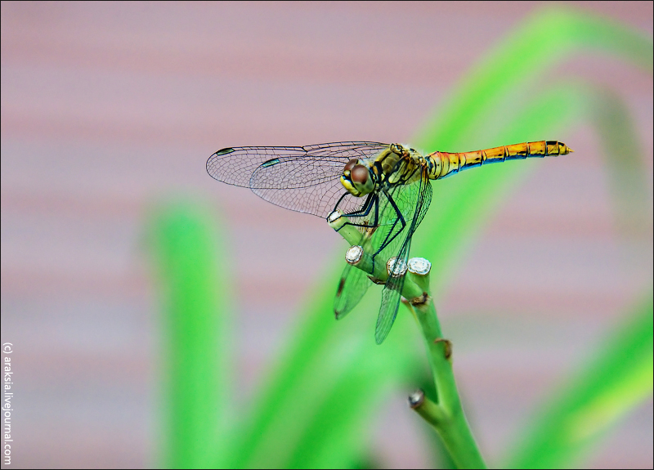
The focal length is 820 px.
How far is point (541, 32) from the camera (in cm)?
12.1
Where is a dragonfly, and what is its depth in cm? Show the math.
Position in the image: (361, 197)
Endpoints: (207, 170), (567, 153)
Size in the image = √((567 - 207)² + (170 - 153)²) = 360 px
Real size ≈ 5.1 cm
Distance = focal length × real size / size in the image = 820 × 5.1 / 360 = 11.6 cm
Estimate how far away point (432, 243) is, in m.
0.115
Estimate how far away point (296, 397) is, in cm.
10.9
